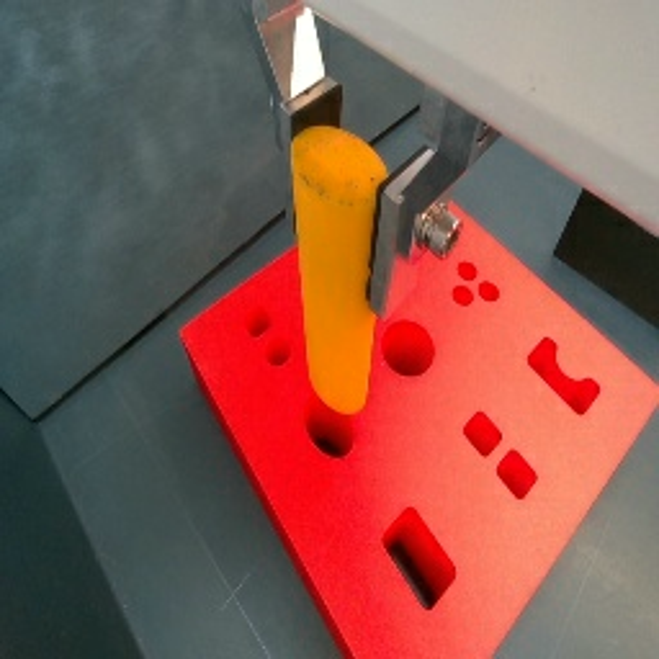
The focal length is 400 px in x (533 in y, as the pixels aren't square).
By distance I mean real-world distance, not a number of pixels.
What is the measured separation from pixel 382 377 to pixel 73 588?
0.202 metres

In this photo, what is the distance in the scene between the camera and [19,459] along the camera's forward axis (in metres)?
0.258

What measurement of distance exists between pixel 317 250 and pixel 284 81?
42mm

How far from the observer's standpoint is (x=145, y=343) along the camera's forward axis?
33.9 cm

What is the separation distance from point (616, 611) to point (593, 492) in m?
0.067

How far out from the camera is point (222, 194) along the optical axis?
0.371 m

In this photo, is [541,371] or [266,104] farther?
[266,104]

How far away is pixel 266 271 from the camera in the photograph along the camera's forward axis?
30.8cm

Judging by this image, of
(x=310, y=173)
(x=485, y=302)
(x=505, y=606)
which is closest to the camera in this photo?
(x=310, y=173)

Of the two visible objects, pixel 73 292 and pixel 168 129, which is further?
pixel 168 129

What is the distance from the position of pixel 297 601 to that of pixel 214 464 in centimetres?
9.1

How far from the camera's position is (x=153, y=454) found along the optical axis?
0.294 meters

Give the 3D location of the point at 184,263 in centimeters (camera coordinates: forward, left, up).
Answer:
(35.5, 12.1, 4.5)

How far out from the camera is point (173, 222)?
1.145ft

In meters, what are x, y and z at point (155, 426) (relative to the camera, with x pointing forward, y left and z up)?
(0.304, 0.126, -0.053)

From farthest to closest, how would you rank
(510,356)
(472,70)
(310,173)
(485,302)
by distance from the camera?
(485,302)
(510,356)
(310,173)
(472,70)

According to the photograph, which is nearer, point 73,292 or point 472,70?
point 472,70

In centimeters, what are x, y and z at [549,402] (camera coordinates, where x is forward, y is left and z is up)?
(25.3, -14.4, -3.4)

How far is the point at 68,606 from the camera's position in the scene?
0.694ft

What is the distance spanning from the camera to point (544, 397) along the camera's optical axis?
10.05 inches

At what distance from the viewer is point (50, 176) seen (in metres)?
0.301

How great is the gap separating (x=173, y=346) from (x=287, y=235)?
13.4 cm

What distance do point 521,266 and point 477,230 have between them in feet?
0.133
